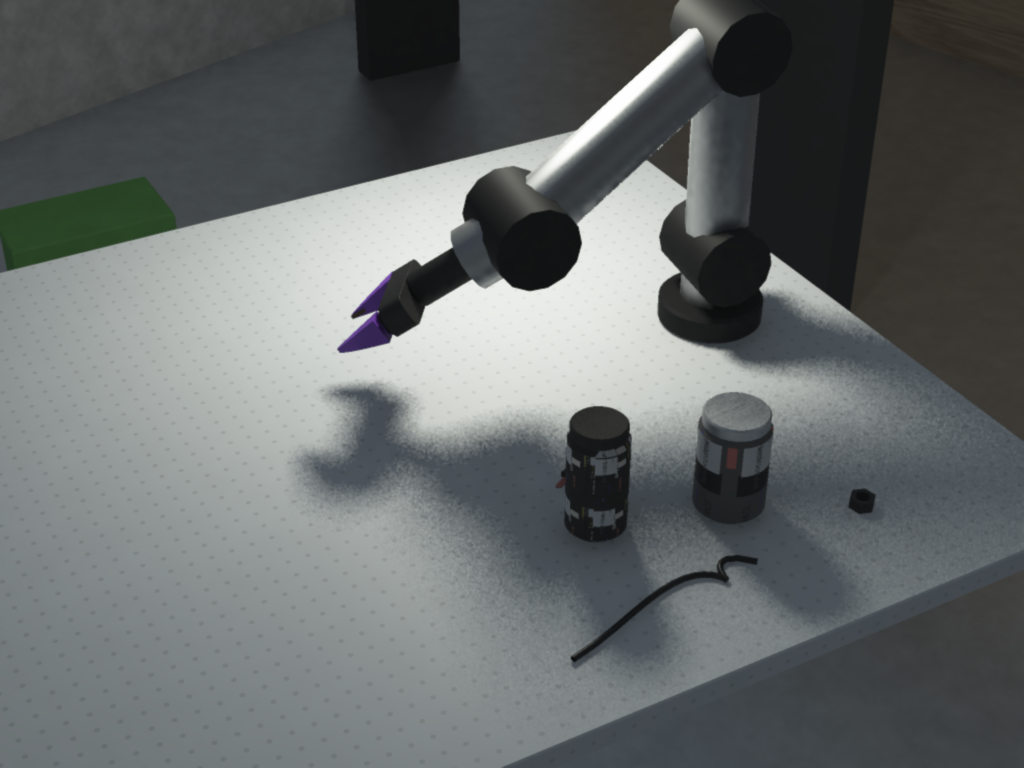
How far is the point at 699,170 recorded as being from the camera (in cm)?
197.1

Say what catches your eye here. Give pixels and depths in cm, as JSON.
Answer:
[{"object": "jar", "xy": [597, 474], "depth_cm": 169.6}]

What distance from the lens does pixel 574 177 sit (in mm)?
1826

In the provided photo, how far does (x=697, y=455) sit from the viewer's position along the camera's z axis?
1762mm

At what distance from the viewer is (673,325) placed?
2.075m

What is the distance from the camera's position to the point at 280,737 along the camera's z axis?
5.010ft

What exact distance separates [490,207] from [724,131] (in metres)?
0.306

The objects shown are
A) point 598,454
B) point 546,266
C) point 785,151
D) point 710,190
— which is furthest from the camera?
point 785,151

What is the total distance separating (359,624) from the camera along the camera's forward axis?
1651 millimetres

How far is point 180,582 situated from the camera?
5.580 feet

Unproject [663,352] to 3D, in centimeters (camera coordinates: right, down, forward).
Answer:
(18.7, -3.9, 205.2)

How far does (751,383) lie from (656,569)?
14.36 inches

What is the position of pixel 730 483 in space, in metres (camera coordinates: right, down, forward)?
(0.229, 0.104, 1.743)

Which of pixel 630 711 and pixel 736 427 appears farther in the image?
pixel 736 427

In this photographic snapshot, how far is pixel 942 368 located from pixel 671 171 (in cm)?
106.3

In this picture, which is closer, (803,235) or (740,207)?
(740,207)

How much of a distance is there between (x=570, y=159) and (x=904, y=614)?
602 millimetres

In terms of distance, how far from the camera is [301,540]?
5.761 feet
